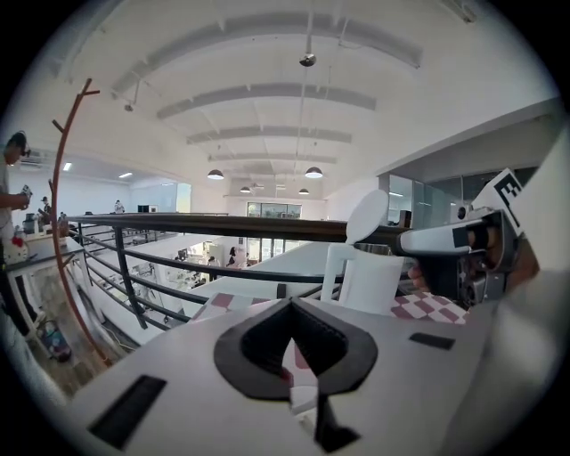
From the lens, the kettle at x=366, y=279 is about 0.25 metres away.
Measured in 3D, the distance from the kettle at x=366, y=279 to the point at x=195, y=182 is 6.00 metres.
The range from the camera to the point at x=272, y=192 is 6.38 metres.
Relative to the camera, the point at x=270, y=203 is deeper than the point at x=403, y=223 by 4.50 metres.
